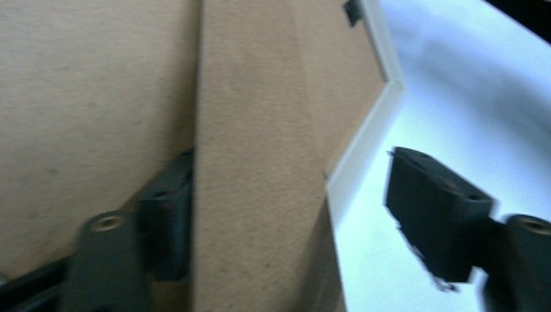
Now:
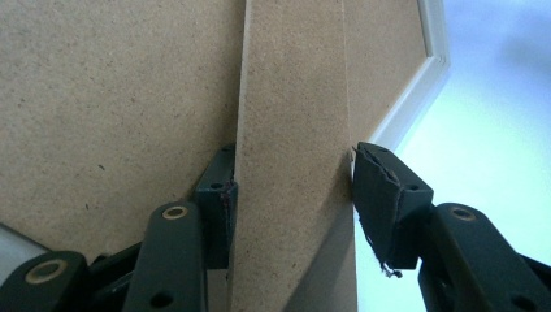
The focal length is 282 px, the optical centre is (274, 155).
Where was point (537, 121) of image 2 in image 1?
[440, 124]
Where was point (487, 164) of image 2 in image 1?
hidden
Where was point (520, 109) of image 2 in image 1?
[429, 114]
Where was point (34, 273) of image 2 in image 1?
on the gripper
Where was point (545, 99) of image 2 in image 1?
[445, 107]
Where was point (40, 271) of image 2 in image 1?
on the gripper
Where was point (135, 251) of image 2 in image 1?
on the gripper
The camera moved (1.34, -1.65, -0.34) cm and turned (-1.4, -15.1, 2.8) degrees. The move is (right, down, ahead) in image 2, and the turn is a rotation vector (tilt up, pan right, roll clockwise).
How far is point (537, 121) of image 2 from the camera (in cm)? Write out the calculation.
In image 1: (440, 124)
Lens distortion: small
Corrected for the turn = (440, 124) rotated by (1.4, 15.1, -2.8) degrees = (560, 97)
Parallax in y = 97 - 121 = -24 px
Pixels from centre = 97 - 155 = -58 px
Depth = (focal length * move down - pixels from centre * move ahead) / parallax = (282 * (-1.65) - (-58) * (-0.34)) / (-24) = (-465.3 - 19.72) / (-24) = -485.02 / (-24) = 20.2 cm
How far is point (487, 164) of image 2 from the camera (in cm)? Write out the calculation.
In image 1: hidden, so can't triangulate
Depth ≈ 18.4 cm
